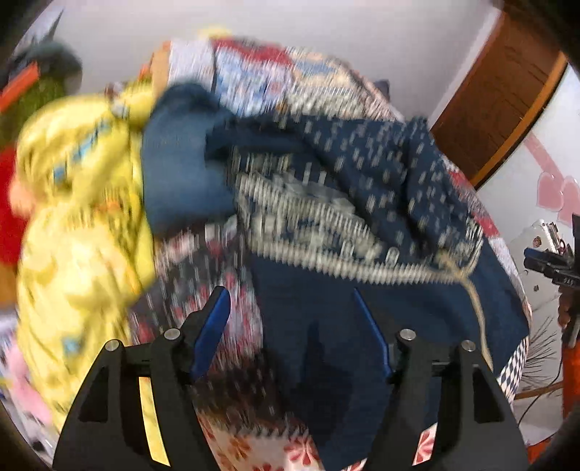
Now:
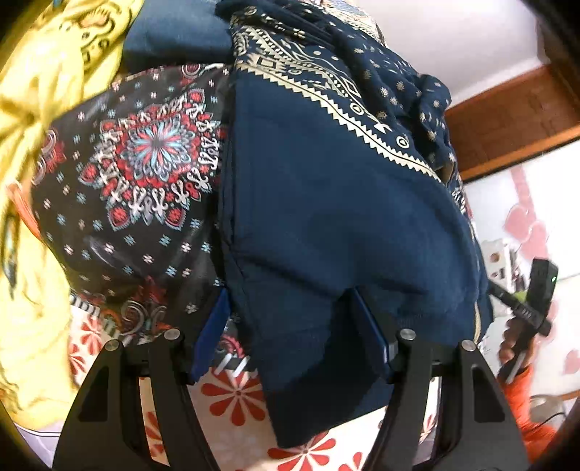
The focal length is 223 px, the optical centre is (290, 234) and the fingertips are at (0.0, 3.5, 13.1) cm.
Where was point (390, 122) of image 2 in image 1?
[381, 231]
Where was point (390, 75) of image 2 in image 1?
[374, 169]
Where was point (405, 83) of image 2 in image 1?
[390, 167]
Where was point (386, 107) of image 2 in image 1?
[376, 217]
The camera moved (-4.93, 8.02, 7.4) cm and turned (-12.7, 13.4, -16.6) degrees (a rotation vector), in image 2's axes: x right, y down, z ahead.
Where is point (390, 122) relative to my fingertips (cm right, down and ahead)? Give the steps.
In image 1: (381, 231)
Lens distortion: too large to triangulate
Estimated depth ≈ 16.3 cm
Right of the camera ≈ 8.8 cm
Down from the camera ≈ -9.8 cm
From the fingertips = (right, down, depth) − fingertips = (8.8, -9.8, 16.3) − (0.0, 3.5, 13.1) = (8.8, -13.3, 3.2) cm
Is that point where the fingertips would close? no
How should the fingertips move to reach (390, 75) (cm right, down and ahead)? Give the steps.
In image 1: (374, 169)
Lens distortion: too large to triangulate
Estimated depth ≈ 18.9 cm
Right of the camera ≈ 11.6 cm
Down from the camera ≈ -18.3 cm
From the fingertips = (right, down, depth) − fingertips = (11.6, -18.3, 18.9) − (0.0, 3.5, 13.1) = (11.6, -21.8, 5.8) cm
Is that point where the fingertips would close? no
